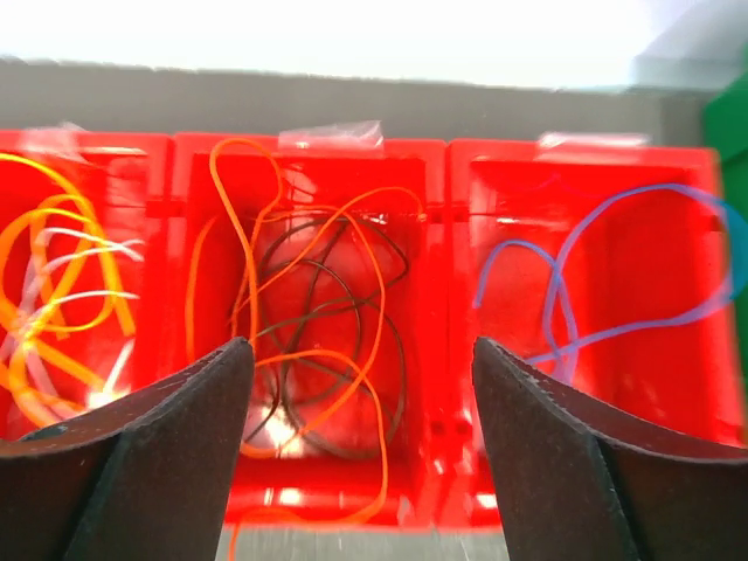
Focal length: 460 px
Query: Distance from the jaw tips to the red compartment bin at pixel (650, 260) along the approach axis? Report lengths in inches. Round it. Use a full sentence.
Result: Only counting the approach direction, the red compartment bin at pixel (650, 260) is forward of the fingertip plane by 3in.
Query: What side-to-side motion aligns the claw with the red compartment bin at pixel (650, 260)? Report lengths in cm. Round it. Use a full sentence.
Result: Taken left-right from the claw, the red compartment bin at pixel (650, 260) is located 15cm right.
